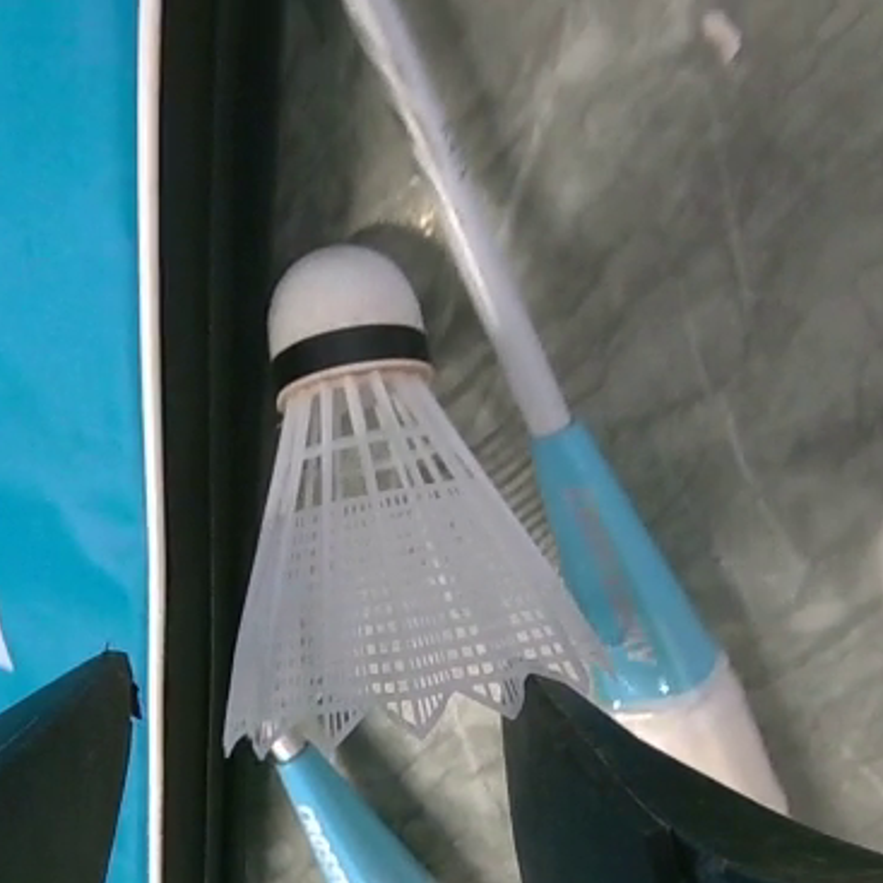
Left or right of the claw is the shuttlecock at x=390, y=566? Right for the shuttlecock at x=390, y=566.
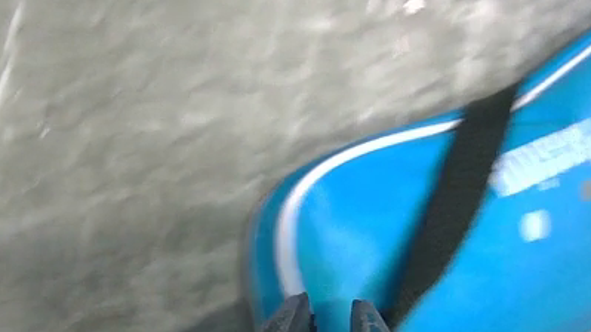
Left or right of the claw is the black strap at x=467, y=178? Right for the black strap at x=467, y=178.
